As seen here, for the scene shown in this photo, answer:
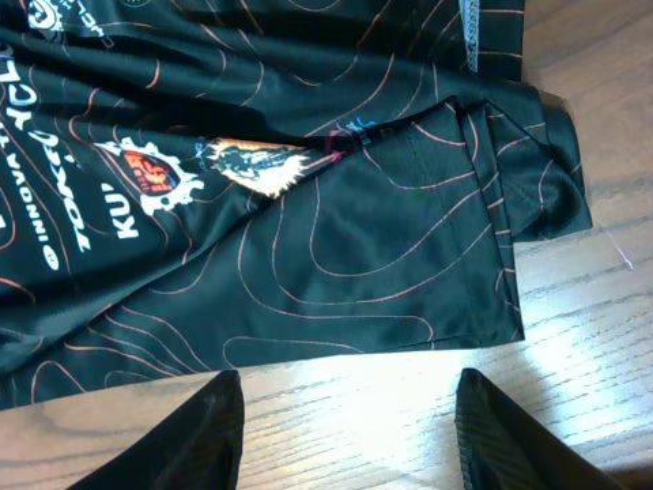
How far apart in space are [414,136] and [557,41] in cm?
6.3

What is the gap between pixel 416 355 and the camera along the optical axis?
0.224 meters

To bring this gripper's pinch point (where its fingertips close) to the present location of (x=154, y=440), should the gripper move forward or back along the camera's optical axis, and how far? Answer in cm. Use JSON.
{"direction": "back", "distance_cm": 3.0}

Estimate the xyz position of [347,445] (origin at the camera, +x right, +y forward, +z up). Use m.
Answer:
(0.013, 0.256, -0.117)

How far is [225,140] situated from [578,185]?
0.146m

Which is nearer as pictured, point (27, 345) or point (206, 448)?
point (206, 448)

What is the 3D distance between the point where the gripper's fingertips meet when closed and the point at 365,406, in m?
0.159

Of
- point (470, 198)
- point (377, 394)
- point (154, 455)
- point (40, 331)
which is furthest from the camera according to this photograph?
point (40, 331)

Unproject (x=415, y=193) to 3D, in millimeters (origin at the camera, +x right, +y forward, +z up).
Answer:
(38, 185, 22)

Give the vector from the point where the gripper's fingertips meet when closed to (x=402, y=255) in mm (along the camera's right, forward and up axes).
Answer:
(30, 103, 30)

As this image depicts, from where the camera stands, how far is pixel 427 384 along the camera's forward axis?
0.749 ft

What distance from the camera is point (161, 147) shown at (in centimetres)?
19.4

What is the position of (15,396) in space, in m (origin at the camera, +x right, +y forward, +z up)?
(-0.196, 0.287, -0.096)

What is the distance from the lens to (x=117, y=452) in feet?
0.992

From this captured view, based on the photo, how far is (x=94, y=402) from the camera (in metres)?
0.290

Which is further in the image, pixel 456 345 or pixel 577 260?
pixel 456 345

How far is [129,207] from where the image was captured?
22.2 cm

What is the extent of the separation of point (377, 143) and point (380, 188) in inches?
0.75

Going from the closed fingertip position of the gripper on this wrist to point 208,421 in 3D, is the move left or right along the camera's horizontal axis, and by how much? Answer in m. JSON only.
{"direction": "left", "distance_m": 0.024}

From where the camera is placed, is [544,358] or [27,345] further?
[27,345]

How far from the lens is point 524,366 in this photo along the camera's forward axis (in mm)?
212

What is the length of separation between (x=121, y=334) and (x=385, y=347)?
148 millimetres

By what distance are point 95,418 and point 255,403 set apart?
117mm

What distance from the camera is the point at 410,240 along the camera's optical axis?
194mm

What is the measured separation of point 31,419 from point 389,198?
0.293 m

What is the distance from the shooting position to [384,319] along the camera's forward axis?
214 mm

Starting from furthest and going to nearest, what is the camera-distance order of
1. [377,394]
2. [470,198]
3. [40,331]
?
[40,331] > [377,394] > [470,198]
